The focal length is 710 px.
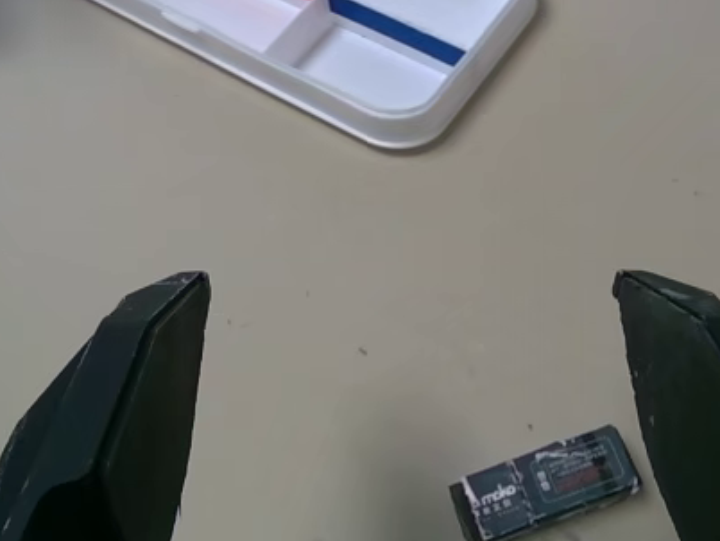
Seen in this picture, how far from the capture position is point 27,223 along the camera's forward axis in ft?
0.766

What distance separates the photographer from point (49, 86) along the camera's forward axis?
0.842 ft

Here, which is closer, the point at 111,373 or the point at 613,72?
the point at 111,373

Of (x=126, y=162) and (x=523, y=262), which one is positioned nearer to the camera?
(x=523, y=262)

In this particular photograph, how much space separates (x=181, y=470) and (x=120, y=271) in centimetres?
12.9

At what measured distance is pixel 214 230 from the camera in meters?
0.222

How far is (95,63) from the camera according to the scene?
0.848 ft

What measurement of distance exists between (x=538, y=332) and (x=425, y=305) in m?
0.032

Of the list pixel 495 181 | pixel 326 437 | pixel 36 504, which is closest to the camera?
pixel 36 504

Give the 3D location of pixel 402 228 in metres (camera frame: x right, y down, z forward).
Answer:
(0.013, -0.013, 0.216)

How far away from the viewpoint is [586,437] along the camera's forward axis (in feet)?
0.570

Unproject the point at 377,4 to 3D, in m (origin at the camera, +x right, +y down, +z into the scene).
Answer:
(0.006, -0.094, 0.246)

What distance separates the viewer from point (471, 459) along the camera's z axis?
7.22 inches

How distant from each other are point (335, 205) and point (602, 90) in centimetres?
9.5

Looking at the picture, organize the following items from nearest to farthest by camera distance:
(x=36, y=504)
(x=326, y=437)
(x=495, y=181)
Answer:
(x=36, y=504), (x=326, y=437), (x=495, y=181)

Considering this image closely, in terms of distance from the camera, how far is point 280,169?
0.753 ft

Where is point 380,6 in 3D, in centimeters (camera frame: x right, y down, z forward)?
(0.7, -9.3, 24.7)

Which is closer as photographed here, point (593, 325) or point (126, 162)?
point (593, 325)

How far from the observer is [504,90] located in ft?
0.770

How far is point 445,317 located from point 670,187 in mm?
79

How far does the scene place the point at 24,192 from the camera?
23.9 cm

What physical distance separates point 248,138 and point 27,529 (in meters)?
0.181

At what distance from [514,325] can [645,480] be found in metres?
0.051
